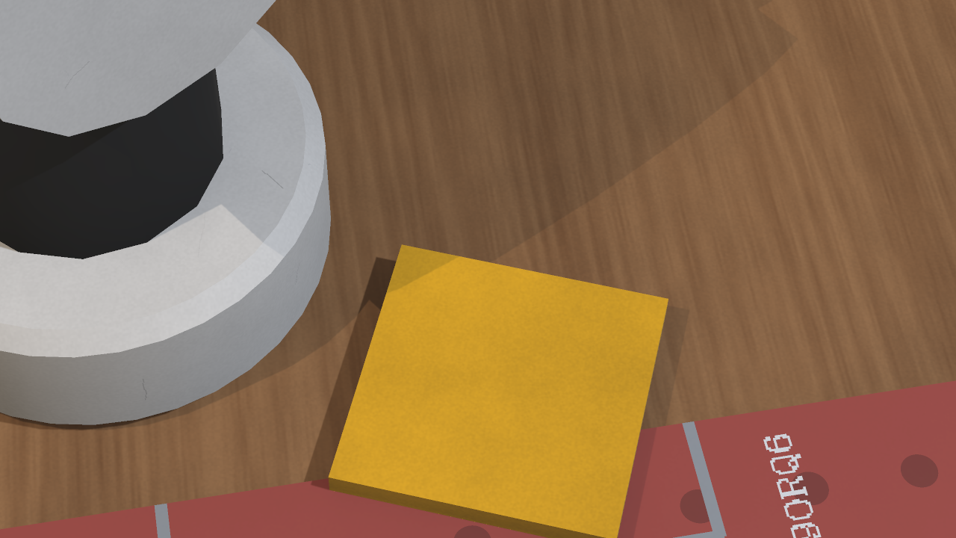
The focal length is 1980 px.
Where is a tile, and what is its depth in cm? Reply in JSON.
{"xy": [501, 397], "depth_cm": 42.0}
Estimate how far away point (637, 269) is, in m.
0.45
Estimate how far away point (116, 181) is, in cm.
39.0
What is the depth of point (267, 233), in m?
0.41
